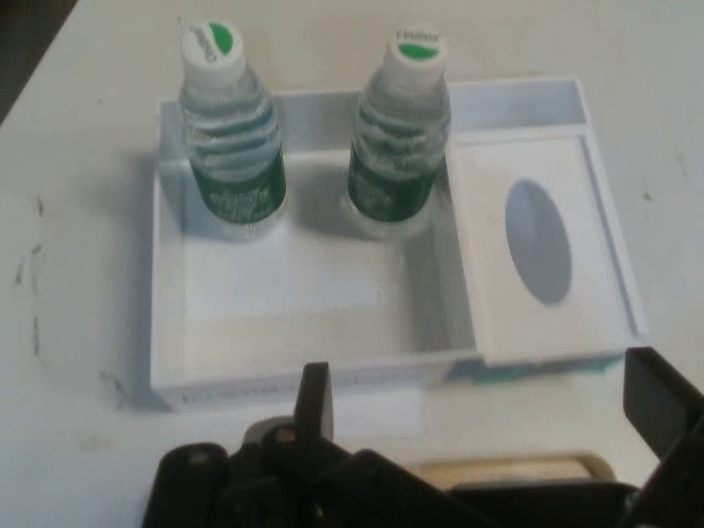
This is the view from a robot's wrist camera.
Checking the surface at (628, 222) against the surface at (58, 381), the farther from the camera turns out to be the surface at (628, 222).
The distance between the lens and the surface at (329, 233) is 507 millimeters.
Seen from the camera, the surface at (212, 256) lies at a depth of 494 millimeters.
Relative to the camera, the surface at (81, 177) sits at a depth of 514 millimeters.
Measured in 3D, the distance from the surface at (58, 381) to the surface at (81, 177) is 158 millimeters.
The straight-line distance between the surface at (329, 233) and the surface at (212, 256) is 89 millimeters.
